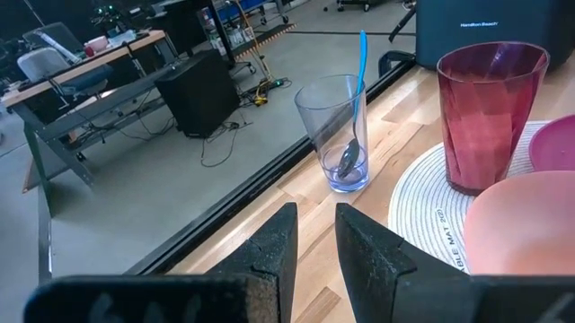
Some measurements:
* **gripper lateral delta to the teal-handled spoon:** right 0.07 m
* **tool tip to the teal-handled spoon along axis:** 0.26 m
